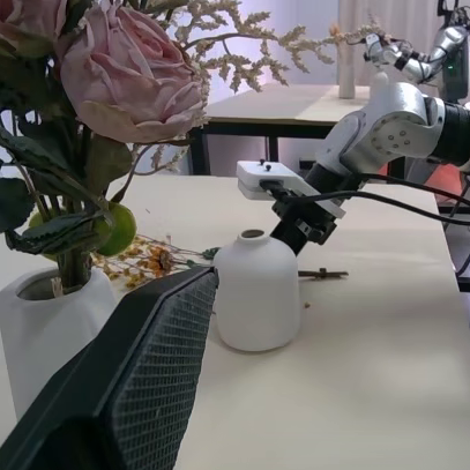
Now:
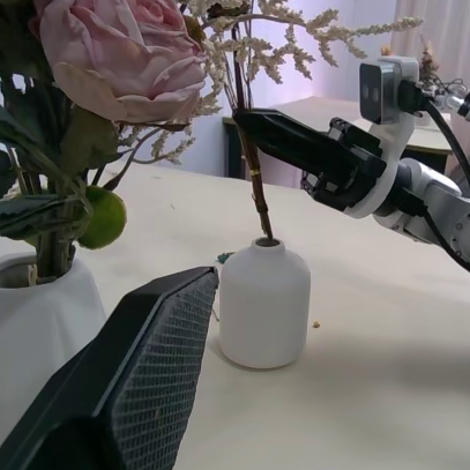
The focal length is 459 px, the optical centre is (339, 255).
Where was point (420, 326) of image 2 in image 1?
[402, 294]
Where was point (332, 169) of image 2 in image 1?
moved
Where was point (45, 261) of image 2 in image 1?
[69, 273]
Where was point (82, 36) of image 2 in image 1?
[102, 77]
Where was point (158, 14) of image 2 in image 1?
[158, 49]
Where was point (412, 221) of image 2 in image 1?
moved
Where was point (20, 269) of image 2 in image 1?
[43, 283]
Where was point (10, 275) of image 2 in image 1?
[34, 289]
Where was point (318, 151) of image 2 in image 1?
moved
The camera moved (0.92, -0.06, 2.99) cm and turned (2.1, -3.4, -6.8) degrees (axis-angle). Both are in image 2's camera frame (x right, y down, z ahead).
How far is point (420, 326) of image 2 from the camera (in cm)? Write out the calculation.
Same point in image 1: (402, 294)
Lens distortion: small
Without the rotation = (402, 294) rotated by (-2.1, 3.4, 6.8) degrees = (424, 320)
Shift in y = 320 - 326 = -6 px, too small to triangulate
Depth: about 45.3 cm
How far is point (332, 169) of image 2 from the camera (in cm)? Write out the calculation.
Same point in image 1: it moved, so can't triangulate
Depth: about 32.7 cm
